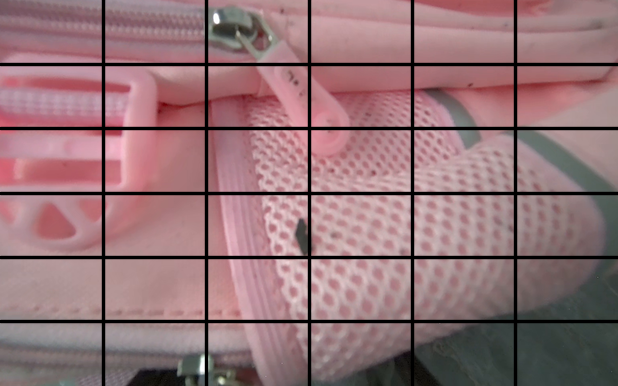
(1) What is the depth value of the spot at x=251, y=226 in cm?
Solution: 6.0
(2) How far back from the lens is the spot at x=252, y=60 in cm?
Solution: 6.6
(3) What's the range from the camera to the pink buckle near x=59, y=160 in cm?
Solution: 5.1
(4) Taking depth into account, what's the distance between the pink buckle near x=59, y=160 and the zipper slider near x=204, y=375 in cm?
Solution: 5.2
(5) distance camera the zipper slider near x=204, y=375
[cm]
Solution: 5.3
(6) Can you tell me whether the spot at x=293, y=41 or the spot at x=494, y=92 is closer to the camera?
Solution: spot at x=293, y=41
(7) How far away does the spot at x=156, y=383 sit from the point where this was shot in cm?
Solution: 6.2
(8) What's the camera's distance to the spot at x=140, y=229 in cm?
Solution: 5.7
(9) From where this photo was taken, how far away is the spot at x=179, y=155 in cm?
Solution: 6.5
